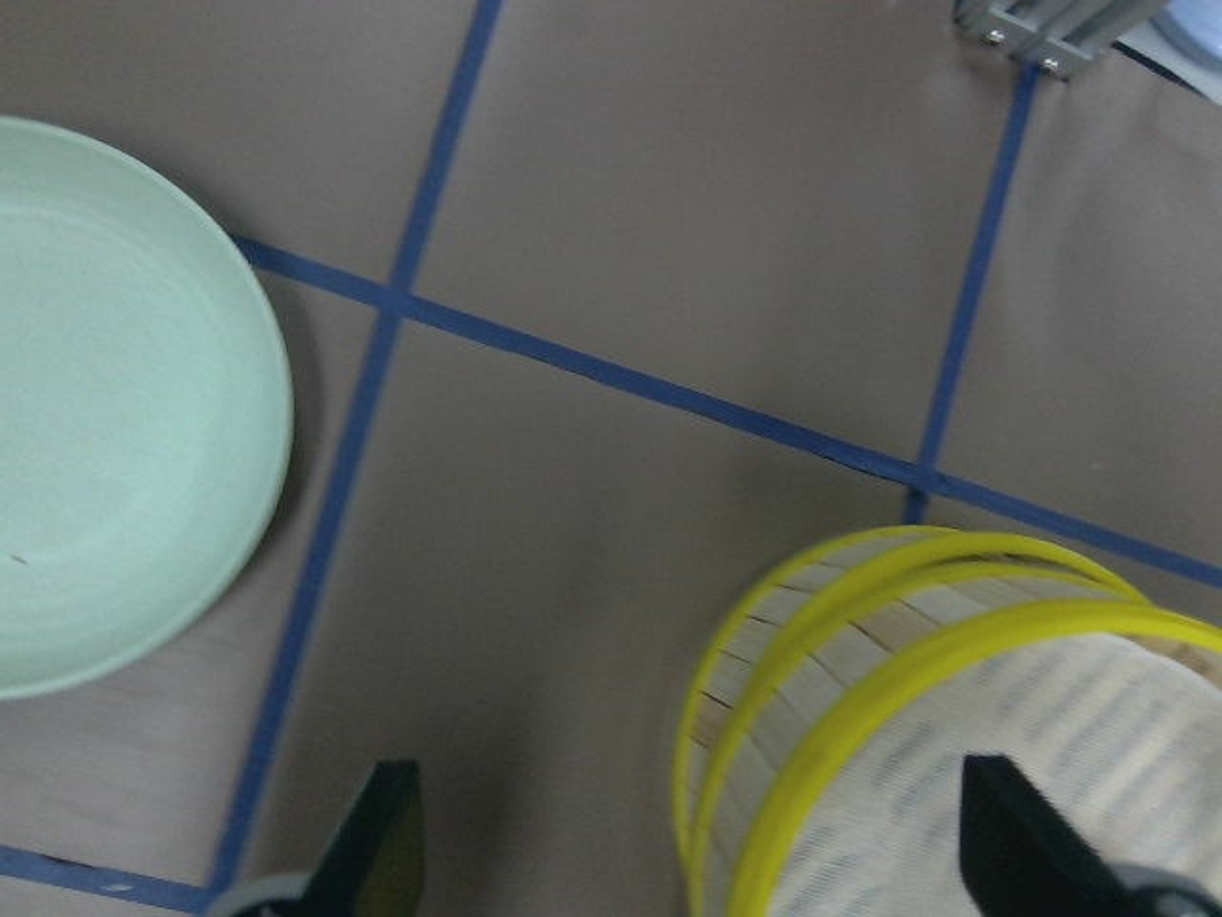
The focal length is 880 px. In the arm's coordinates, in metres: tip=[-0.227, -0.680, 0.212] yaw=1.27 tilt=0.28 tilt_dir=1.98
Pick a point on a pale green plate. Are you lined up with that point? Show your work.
Pale green plate: pixel (146, 392)
Spot straight below the gripper: (538, 638)
Error right in the image: about -0.151 m
Error up in the image: about 0.099 m
Image right, in the arm's axes = (cos(yaw), sin(yaw)) = (cos(1.27), sin(1.27)) = (0.296, 0.955)
Image up, in the arm's axes = (-sin(yaw), cos(yaw)) = (-0.955, 0.296)
Move = error right * image right + error up * image up = -0.151 * (0.296, 0.955) + 0.099 * (-0.955, 0.296) = (-0.139, -0.115) m
Goal = tip + move = (-0.227, -0.680) + (-0.139, -0.115) = (-0.366, -0.795) m
Length of the move = sqrt((-0.139)^2 + (-0.115)^2) = 0.180 m
Lined up (within 0.02 m)? 0.180 >= 0.02, so no
